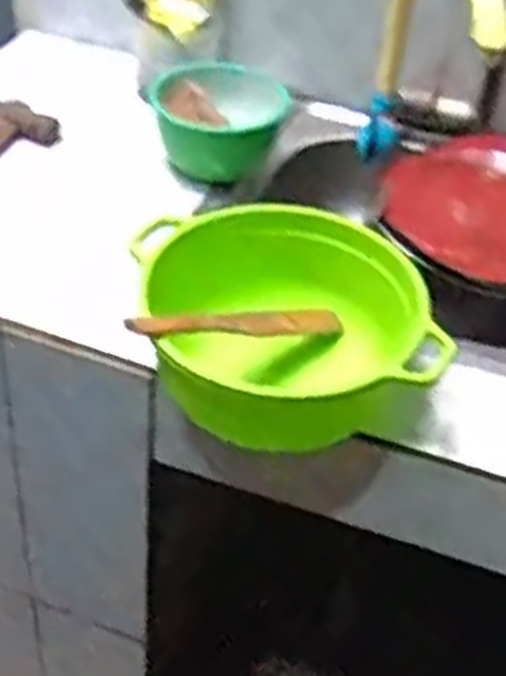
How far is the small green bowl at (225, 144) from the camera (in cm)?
97.0
